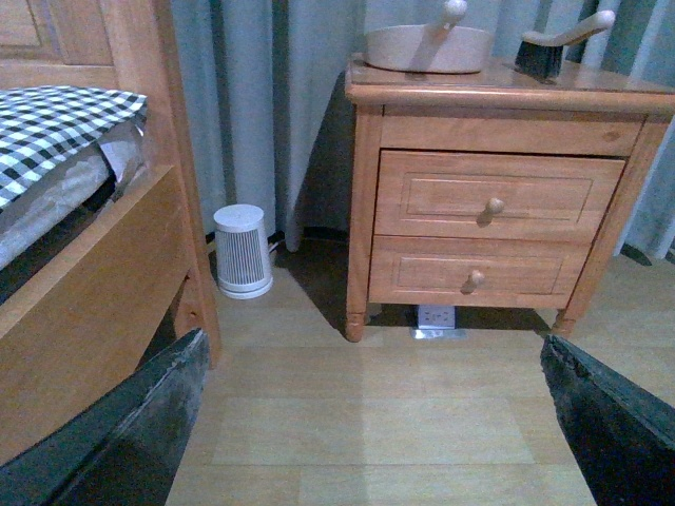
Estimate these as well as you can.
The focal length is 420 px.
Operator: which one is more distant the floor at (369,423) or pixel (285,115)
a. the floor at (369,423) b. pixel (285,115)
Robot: b.
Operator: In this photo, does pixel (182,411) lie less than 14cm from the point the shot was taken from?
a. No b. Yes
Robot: b.
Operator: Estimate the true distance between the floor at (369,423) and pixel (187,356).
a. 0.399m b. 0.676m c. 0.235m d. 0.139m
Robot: b.
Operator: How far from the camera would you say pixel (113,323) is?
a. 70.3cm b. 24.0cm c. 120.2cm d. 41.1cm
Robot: d.
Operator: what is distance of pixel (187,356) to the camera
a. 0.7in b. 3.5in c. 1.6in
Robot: b.
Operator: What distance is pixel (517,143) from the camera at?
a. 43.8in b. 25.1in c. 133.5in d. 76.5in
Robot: b.
